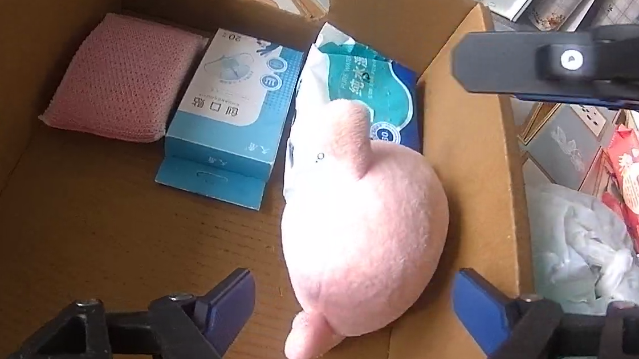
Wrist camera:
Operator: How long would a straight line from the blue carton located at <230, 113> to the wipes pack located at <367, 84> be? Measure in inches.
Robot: 3.7 in
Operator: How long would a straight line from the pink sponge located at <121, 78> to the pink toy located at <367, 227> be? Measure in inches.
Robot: 7.6 in
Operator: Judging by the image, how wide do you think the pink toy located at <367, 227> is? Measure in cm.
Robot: 7.4 cm
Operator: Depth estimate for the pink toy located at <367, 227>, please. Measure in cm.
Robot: 16.9 cm
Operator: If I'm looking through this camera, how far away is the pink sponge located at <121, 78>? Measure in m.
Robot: 0.243 m
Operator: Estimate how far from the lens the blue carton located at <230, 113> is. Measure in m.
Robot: 0.261 m
